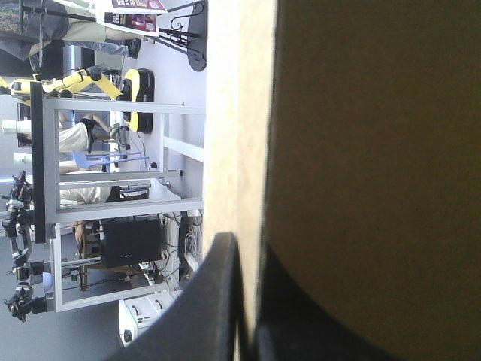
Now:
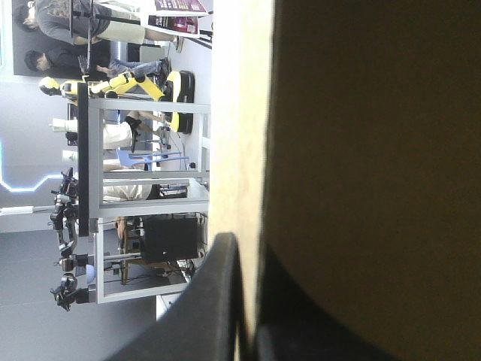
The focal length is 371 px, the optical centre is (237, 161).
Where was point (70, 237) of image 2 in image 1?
[24, 244]
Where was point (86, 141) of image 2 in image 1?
[40, 142]
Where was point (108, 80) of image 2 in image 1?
[62, 78]
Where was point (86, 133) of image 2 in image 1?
[41, 134]
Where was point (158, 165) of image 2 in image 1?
[116, 165]
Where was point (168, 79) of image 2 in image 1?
[126, 77]
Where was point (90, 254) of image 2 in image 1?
[46, 261]
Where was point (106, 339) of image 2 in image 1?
[66, 348]
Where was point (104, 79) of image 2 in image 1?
[57, 77]
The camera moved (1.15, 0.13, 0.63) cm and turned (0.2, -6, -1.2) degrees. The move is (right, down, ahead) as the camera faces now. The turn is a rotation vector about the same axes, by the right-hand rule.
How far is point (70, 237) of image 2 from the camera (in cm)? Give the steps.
Same point in image 1: (24, 244)
Lens distortion: small
Without the rotation = (24, 244) rotated by (-0.2, 6, 1.2) degrees = (71, 237)
Shift in x = 71 − 70 = 1 px, too small to triangulate
Depth by eye ≈ 277.2 cm
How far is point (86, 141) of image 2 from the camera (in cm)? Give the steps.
Same point in image 1: (40, 142)
Lens distortion: small
Without the rotation = (40, 142) rotated by (-0.2, 6, 1.2) degrees = (88, 141)
Shift in x = 88 − 86 = 2 px, too small to triangulate
Depth by eye ≈ 173.2 cm
